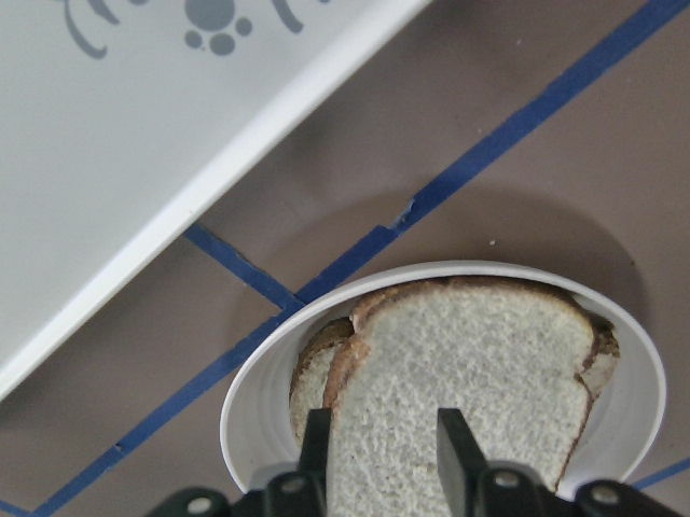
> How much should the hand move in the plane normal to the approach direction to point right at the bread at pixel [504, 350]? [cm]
The sideways and vertical offset from the gripper's axis to the bread at pixel [504, 350] is 4.6 centimetres to the right and 2.2 centimetres up.
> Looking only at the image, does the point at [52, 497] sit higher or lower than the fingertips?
In the image, the point at [52, 497] appears lower than the fingertips.
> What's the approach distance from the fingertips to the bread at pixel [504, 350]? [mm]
Estimated 28 millimetres.
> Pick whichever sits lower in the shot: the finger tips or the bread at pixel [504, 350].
The finger tips are lower in the shot.
